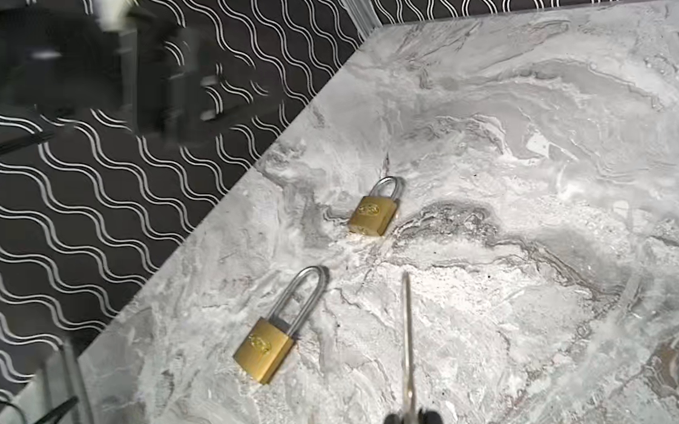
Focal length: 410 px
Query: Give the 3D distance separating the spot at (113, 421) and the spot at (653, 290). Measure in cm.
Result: 55.6
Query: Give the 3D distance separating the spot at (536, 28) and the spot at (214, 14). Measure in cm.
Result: 50.6
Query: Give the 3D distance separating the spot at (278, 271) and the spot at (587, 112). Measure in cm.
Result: 37.6
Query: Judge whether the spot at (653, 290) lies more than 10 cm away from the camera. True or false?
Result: true
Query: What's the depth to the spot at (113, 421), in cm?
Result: 51.0
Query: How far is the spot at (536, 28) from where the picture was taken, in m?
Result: 0.494
